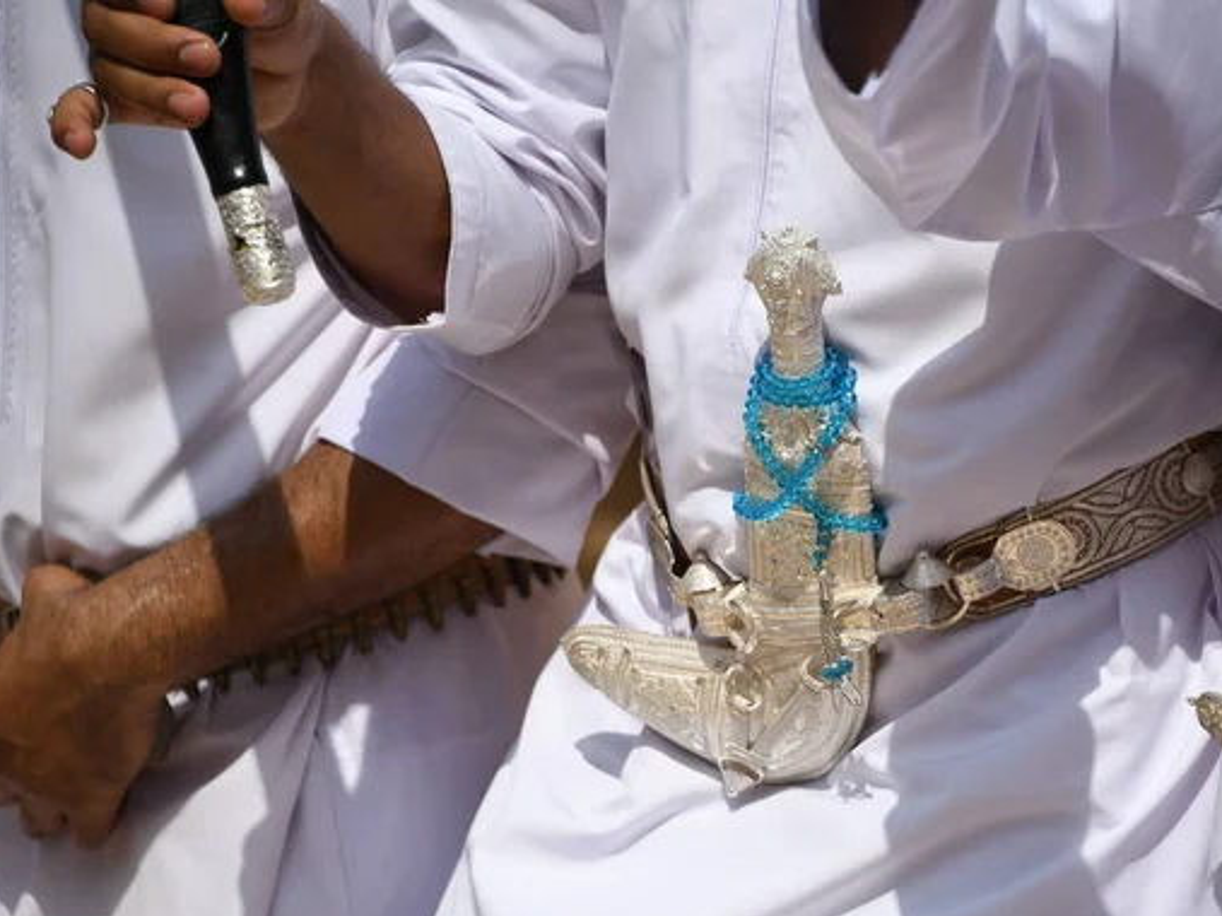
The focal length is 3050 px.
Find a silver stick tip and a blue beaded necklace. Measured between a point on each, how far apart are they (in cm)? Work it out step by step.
Silver stick tip: pixel (256, 244), depth ≈ 157.6 cm
Blue beaded necklace: pixel (815, 459), depth ≈ 168.4 cm
Difference across the image ≈ 31.2 cm
Depth difference = 168.4 - 157.6 = 10.8 cm
Straight-line distance = √(difference across the image² + depth difference²) = √(31.2² + 10.8²) = 33.0 cm
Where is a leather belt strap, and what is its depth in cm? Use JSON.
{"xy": [1013, 541], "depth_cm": 169.8}
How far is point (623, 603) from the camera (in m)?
1.914
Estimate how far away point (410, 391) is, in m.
2.006
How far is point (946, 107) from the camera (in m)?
1.465
